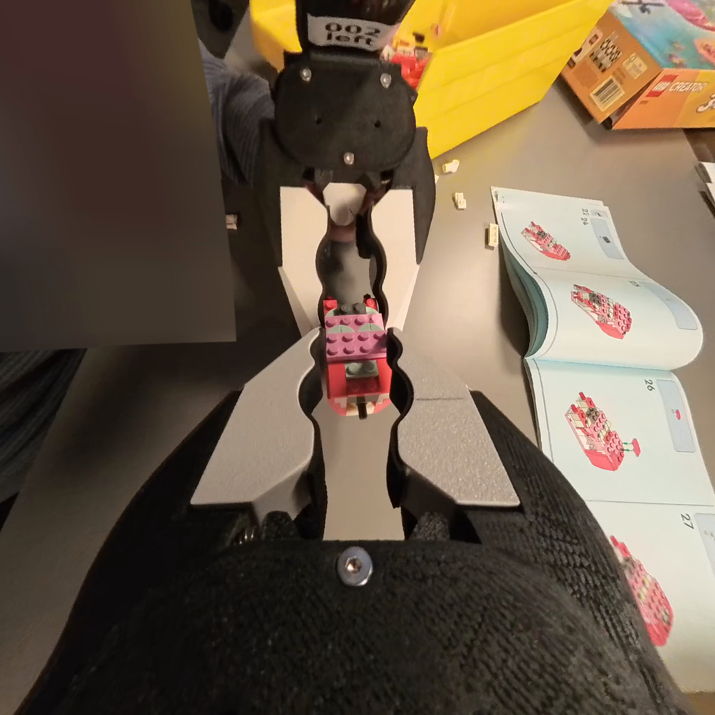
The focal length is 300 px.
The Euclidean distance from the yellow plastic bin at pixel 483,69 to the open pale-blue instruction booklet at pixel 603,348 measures 0.245 m.
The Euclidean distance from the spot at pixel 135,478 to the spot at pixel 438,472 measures 0.190 m.
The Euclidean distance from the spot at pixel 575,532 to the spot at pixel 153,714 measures 0.072 m.
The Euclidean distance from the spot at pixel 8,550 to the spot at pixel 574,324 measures 0.367 m.
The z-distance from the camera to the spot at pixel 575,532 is 0.058 m.
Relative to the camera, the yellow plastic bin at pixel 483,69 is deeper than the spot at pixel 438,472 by 0.178 m.
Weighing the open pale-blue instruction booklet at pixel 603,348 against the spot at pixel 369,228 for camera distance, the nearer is the spot at pixel 369,228.
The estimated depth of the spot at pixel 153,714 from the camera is 0.037 m.
